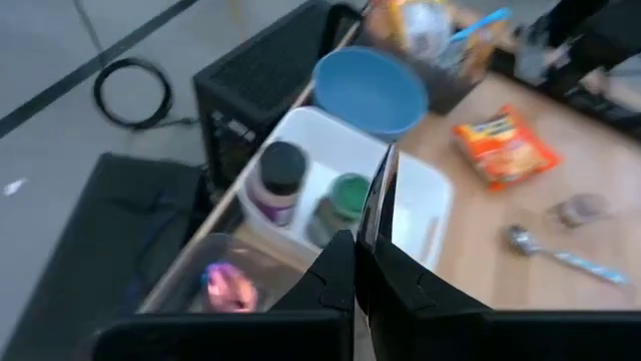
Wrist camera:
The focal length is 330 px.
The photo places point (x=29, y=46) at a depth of 1492mm.
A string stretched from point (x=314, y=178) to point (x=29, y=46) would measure 1844mm.
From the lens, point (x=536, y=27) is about 690mm away.
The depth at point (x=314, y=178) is 408mm.
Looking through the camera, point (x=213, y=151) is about 1052mm away.
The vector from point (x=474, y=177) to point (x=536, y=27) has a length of 459mm.
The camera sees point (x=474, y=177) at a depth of 473mm.
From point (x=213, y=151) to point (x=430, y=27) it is 771mm.
